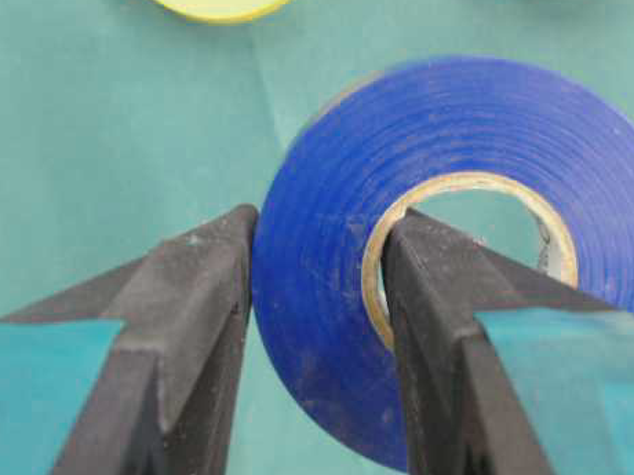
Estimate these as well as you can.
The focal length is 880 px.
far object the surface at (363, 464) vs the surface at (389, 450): surface at (363, 464)
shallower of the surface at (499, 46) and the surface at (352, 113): surface at (352, 113)
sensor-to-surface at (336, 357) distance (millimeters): 150
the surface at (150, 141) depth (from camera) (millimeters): 317
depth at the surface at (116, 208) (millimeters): 321
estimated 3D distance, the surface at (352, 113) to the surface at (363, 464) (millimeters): 220
